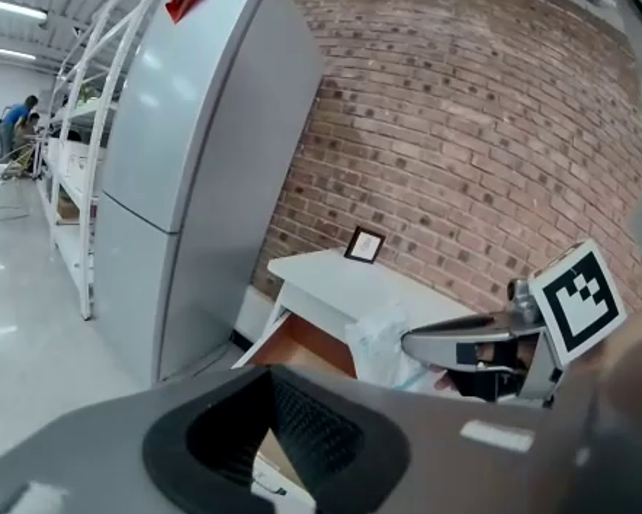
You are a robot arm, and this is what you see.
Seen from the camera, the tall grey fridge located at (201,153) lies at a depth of 45.5 centimetres.
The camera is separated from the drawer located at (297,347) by 52.5 centimetres.
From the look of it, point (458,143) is 77.3 centimetres from the camera.
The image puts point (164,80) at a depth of 40.1 centimetres.
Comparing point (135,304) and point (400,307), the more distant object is point (135,304).
